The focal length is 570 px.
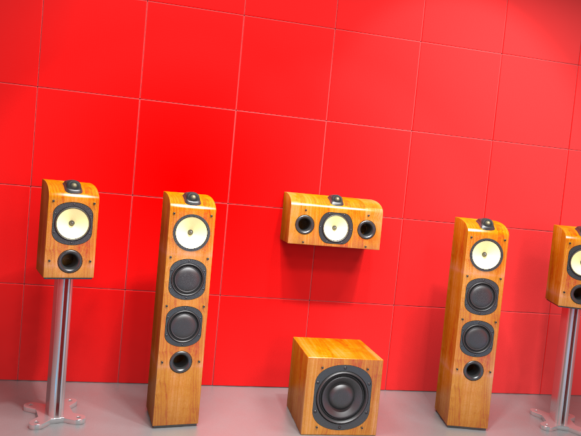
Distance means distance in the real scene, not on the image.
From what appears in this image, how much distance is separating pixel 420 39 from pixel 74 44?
1.86m

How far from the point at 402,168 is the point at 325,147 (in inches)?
18.3

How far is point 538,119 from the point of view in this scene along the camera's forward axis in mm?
3381

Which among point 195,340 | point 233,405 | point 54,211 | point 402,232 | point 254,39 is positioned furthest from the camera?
point 402,232

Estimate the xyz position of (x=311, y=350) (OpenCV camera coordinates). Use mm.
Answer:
(98, 622, 2681)

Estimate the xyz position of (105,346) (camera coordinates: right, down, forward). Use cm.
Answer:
(-97, 67, 299)

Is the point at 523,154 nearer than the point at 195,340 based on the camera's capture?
No

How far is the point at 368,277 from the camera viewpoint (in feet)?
10.6

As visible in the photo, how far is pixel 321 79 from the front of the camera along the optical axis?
312 cm

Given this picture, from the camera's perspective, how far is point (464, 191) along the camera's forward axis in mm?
3321

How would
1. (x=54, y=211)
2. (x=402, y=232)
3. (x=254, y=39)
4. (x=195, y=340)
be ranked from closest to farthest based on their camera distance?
(x=54, y=211) < (x=195, y=340) < (x=254, y=39) < (x=402, y=232)

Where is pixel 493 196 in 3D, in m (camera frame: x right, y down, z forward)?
(1.19, -0.13, 3.36)

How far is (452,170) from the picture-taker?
130 inches

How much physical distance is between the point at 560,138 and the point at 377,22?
1.30 meters

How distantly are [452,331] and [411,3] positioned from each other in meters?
1.80

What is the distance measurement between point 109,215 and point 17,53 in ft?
2.99

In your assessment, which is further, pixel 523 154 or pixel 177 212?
pixel 523 154

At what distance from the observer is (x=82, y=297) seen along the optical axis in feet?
9.68

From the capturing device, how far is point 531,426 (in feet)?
9.67

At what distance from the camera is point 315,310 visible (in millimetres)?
3191

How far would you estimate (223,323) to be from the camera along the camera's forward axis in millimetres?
3099

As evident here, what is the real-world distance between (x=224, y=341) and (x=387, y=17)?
2.00m

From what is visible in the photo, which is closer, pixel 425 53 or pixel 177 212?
pixel 177 212
